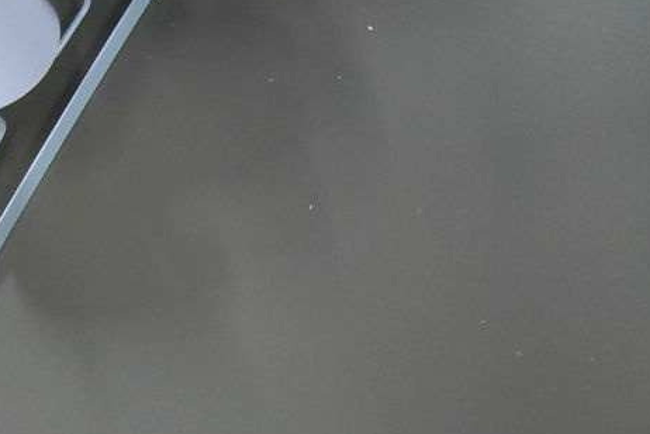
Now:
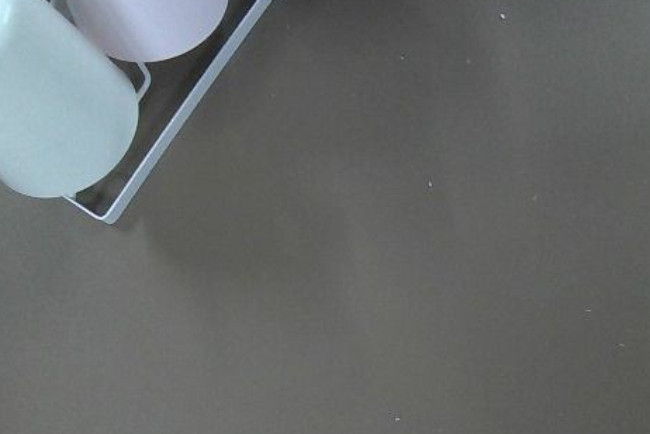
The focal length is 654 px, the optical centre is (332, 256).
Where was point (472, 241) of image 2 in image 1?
[357, 263]
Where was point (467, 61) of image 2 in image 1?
[338, 76]
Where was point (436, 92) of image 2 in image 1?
[309, 111]
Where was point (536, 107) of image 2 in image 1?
[412, 118]
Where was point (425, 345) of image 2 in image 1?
[318, 376]
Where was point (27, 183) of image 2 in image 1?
out of view
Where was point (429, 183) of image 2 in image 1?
[309, 207]
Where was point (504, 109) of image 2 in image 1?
[379, 123]
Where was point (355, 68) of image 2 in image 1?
[223, 94]
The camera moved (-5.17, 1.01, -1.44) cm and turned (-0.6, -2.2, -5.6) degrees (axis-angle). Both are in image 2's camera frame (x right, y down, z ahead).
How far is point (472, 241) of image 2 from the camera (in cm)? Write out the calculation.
Same point in image 1: (357, 263)
Lens distortion: small
Corrected for the turn = (357, 263) rotated by (0.6, 2.2, 5.6) degrees = (382, 260)
Disparity in x = 382 − 472 = -90 px
Pixels from centre = 382 − 332 = 50 px
Depth = (focal length × move right − pixels from centre × move ahead) / disparity = (654 × (-5.17) − 50 × (-1.44)) / (-90) = (-3381.18 − (-72)) / (-90) = -3309.18 / (-90) = 36.8 cm
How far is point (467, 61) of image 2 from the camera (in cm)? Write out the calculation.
Same point in image 1: (338, 76)
Lens distortion: small
Corrected for the turn = (338, 76) rotated by (0.6, 2.2, 5.6) degrees = (381, 71)
Disparity in x = 381 − 467 = -86 px
Pixels from centre = 381 − 332 = 49 px
Depth = (focal length × move right − pixels from centre × move ahead) / disparity = (654 × (-5.17) − 49 × (-1.44)) / (-86) = (-3381.18 − (-70.56)) / (-86) = -3310.62 / (-86) = 38.5 cm
